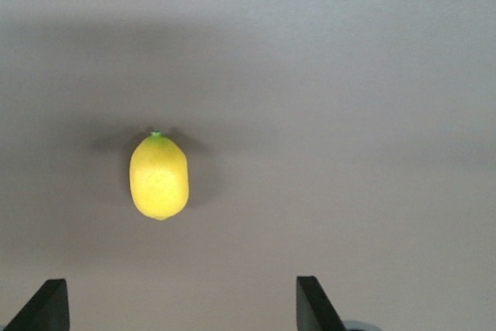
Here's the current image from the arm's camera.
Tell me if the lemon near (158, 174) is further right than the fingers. No.
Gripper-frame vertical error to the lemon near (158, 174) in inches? A correction of 0.2 in up.
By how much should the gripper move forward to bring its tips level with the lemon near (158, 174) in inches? 8.1 in forward.
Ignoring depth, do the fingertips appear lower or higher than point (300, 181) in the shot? The fingertips are lower in the shot.
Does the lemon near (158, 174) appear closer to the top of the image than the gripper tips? Yes.
